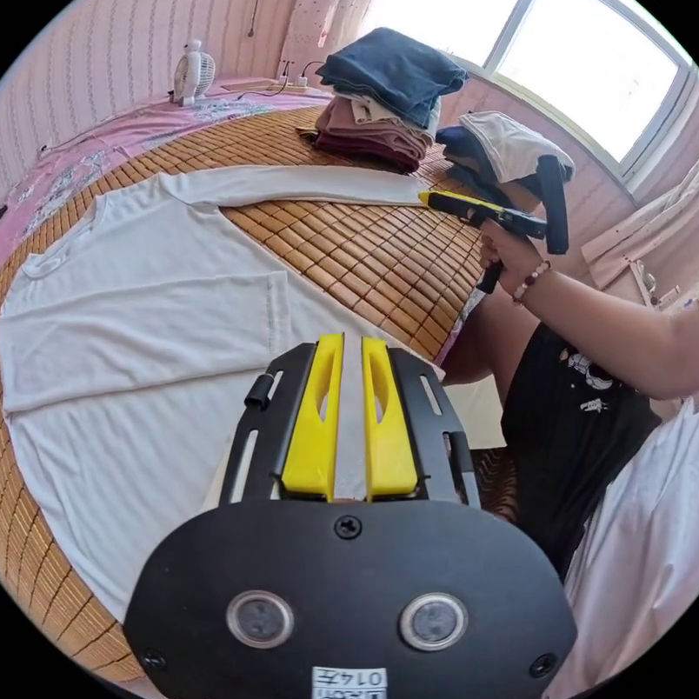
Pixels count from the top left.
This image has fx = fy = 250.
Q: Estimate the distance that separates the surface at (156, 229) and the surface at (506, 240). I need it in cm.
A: 54.2
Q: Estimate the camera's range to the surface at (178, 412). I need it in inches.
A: 8.8
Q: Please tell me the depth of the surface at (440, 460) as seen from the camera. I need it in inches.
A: 2.6
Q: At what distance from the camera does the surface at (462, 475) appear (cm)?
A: 6.3
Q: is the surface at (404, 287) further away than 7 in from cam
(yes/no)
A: Yes.
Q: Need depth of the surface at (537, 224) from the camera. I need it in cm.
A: 22.3
